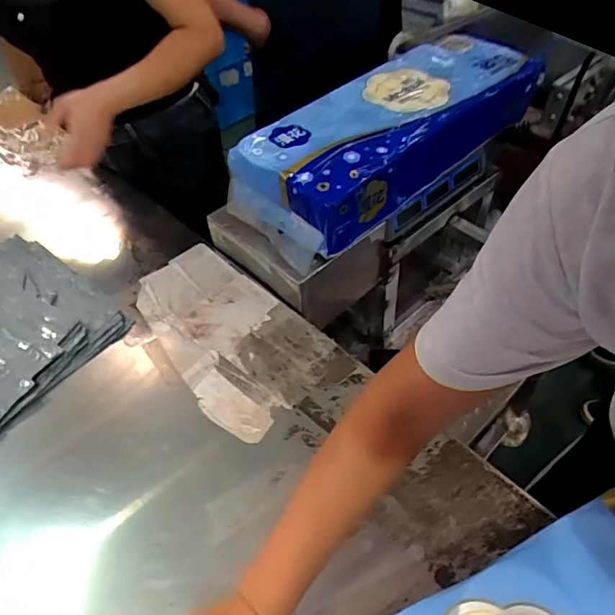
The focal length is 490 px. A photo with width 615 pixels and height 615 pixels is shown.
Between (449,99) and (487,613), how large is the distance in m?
0.76

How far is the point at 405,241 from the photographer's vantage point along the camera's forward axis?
0.91 meters

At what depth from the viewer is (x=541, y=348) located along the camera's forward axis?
331 millimetres

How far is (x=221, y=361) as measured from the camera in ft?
2.44

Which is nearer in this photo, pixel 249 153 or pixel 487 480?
pixel 487 480

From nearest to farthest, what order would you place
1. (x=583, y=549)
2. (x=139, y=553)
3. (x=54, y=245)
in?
(x=583, y=549) → (x=139, y=553) → (x=54, y=245)

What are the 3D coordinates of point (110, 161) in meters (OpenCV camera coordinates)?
(-0.415, -0.307, 1.039)

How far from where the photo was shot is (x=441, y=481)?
0.61 m

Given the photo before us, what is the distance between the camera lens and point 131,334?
784 millimetres

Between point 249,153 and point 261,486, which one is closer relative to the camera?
point 261,486

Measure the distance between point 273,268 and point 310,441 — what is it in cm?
28.5

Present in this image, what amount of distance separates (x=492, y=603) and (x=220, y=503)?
0.32 meters

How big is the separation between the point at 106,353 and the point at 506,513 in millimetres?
602

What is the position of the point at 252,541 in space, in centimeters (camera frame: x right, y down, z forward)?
(-6.4, 27.3, 57.6)

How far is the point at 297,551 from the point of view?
1.442ft

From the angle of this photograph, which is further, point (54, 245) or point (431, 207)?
point (54, 245)

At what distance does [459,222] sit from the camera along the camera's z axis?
971 mm

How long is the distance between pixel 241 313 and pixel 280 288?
0.08 meters

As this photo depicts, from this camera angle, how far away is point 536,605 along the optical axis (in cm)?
42.0

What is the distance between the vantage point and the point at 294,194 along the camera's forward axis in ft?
2.27

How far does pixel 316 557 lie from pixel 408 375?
18.6 cm

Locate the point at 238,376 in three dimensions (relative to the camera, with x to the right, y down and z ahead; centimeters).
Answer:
(-10.1, 10.1, 72.4)

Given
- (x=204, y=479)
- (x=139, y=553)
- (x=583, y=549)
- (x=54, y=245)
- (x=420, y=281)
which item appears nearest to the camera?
(x=583, y=549)
